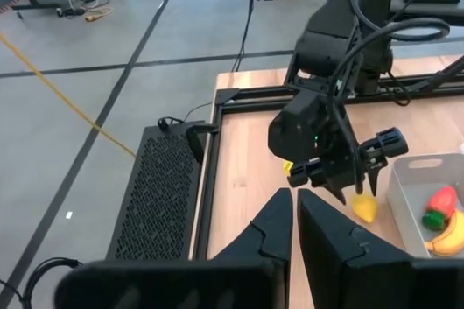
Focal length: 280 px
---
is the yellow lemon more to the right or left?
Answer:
right
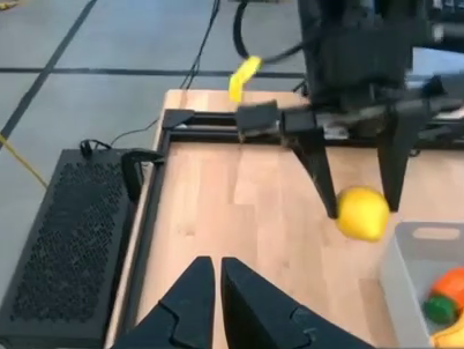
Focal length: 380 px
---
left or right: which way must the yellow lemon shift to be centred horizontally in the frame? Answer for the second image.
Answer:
left
